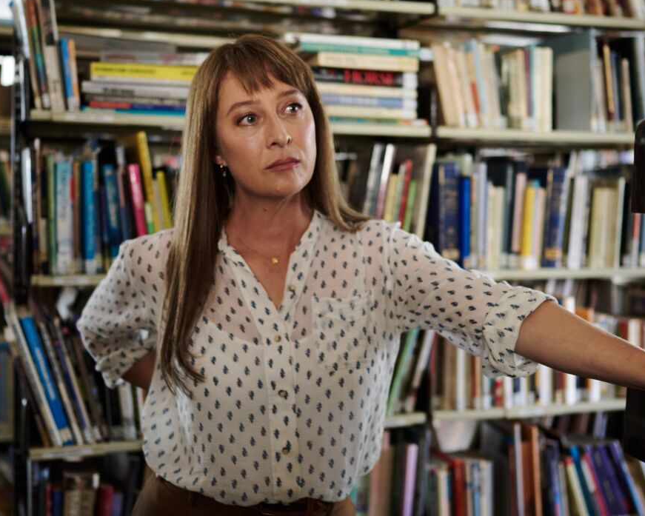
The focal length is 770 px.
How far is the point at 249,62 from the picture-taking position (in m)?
1.38

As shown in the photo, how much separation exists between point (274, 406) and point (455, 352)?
110 cm

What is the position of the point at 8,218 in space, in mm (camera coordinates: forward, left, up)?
(3577, 1466, 183)

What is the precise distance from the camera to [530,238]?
237cm

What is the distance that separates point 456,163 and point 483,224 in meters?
0.21

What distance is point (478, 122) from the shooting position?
7.63 ft

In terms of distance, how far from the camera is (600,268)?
242 centimetres

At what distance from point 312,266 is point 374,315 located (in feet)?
0.48

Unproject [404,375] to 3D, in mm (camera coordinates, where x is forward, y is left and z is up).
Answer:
(2280, -243, -347)

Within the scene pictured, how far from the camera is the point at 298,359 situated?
1.35 m

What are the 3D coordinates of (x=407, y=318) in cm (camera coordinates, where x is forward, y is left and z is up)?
(139, -15, -11)

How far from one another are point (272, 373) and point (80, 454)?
96cm

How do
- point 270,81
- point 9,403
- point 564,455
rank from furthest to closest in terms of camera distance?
point 9,403
point 564,455
point 270,81

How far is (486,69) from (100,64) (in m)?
1.13

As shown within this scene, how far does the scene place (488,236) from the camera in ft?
7.69

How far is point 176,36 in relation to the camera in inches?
90.8

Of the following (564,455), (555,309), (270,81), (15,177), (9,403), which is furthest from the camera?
(9,403)

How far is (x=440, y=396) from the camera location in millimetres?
2351

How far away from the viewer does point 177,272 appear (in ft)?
4.65

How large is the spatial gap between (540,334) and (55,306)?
61.2 inches

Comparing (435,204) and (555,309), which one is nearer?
(555,309)

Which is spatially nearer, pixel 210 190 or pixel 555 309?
pixel 555 309
